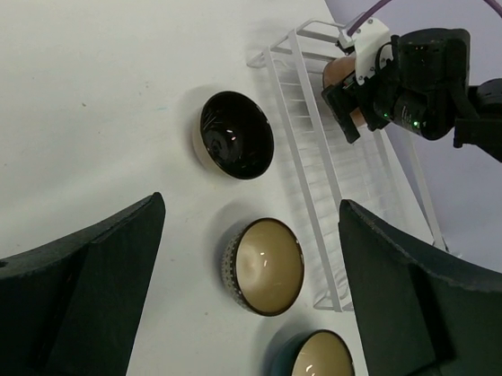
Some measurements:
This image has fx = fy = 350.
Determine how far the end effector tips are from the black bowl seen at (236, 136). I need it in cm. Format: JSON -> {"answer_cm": 33.6}
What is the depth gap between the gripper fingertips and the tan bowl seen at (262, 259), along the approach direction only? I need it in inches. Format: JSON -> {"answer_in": 4.6}
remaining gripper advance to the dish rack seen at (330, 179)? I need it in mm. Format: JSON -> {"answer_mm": 203}
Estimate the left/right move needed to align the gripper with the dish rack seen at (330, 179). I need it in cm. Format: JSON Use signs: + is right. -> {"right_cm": 9.2}
